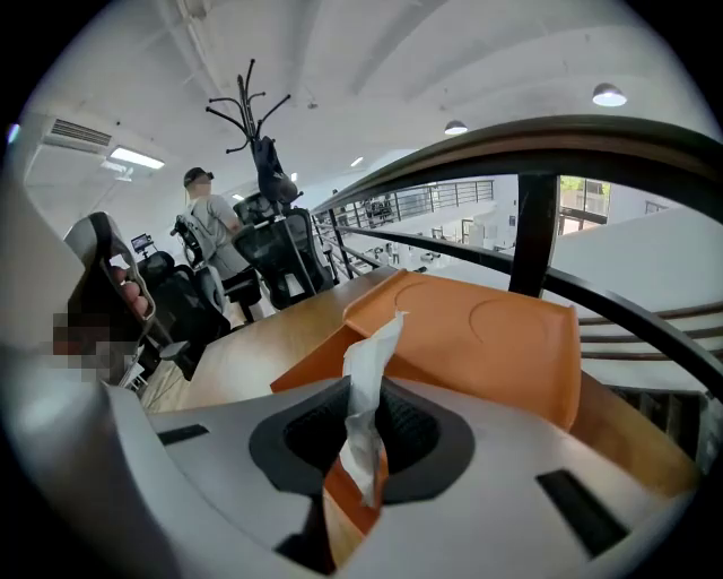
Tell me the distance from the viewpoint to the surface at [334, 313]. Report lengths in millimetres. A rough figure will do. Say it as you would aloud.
Three hundred ninety-one millimetres
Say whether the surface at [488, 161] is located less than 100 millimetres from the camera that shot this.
No
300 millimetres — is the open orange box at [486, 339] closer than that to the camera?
Yes
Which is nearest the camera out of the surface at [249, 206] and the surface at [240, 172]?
The surface at [249, 206]
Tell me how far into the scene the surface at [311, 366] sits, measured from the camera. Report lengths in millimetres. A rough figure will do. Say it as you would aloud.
Two hundred two millimetres
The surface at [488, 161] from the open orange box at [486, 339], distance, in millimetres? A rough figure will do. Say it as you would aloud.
Two hundred sixty-three millimetres
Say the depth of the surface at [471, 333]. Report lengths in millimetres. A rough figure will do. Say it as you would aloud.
One hundred forty-nine millimetres
